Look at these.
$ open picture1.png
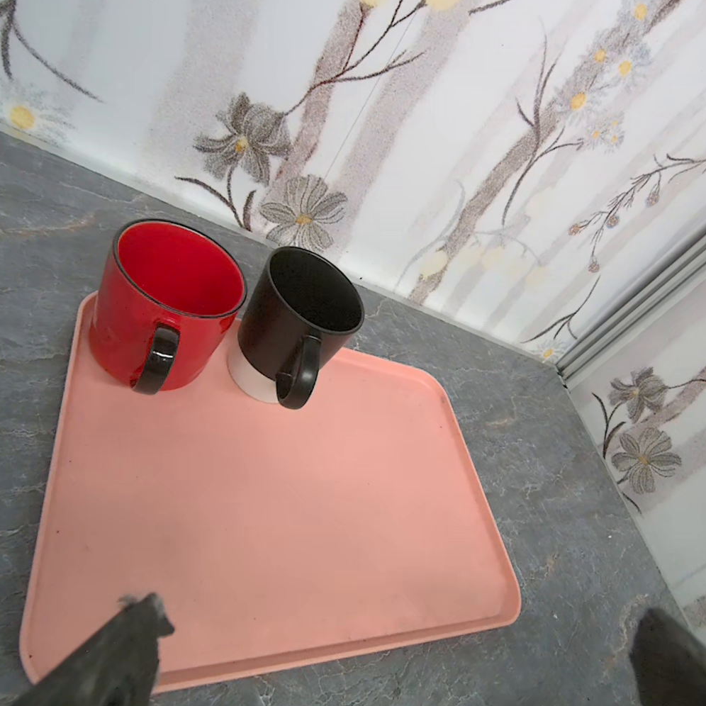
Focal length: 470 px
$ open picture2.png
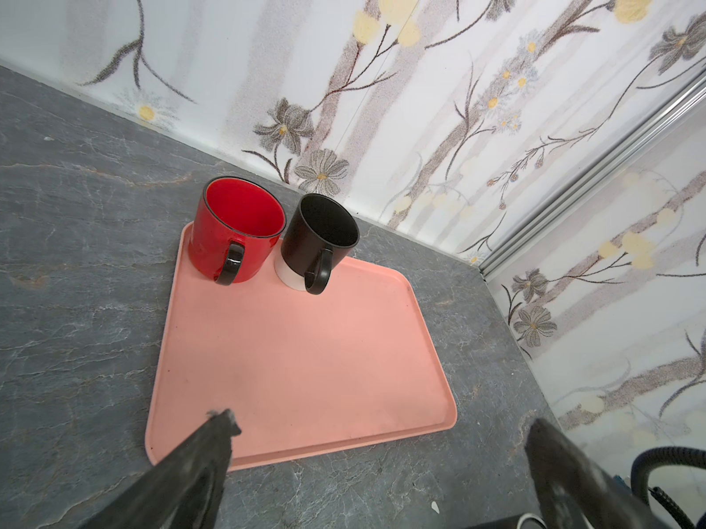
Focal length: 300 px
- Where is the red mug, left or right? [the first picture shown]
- Left.
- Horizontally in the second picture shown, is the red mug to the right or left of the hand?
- Left.
